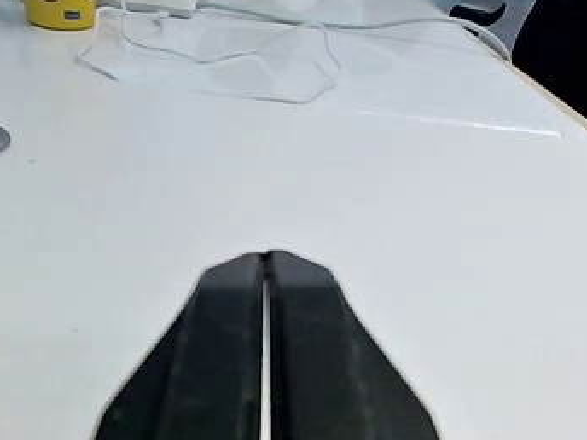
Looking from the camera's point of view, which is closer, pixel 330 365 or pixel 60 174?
pixel 330 365

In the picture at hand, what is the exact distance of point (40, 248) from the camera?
0.24 meters

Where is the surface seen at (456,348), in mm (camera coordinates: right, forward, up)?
(74, 240, -59)

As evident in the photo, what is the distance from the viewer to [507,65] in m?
0.68

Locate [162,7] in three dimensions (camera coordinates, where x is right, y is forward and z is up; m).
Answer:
(-0.158, 0.626, 0.254)

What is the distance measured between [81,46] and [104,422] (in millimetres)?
505

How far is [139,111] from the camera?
0.40 meters

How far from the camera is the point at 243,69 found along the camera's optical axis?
51.4 centimetres

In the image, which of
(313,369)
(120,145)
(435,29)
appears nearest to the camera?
(313,369)

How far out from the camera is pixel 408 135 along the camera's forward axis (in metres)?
0.44

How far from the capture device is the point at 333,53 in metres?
0.61

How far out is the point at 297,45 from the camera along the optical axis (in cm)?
61.2

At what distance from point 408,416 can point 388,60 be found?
23.50 inches

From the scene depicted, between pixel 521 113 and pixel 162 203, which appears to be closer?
pixel 162 203

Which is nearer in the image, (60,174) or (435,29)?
(60,174)

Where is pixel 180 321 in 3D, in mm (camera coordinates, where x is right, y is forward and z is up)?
(-17, 76, -15)

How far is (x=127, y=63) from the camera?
47.7 centimetres

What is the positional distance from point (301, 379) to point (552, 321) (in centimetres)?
24.4

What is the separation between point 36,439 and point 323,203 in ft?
0.69

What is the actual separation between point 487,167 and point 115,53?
35.0 cm

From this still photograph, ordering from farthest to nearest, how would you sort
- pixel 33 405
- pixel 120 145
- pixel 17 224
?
pixel 120 145, pixel 17 224, pixel 33 405

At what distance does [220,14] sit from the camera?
680mm
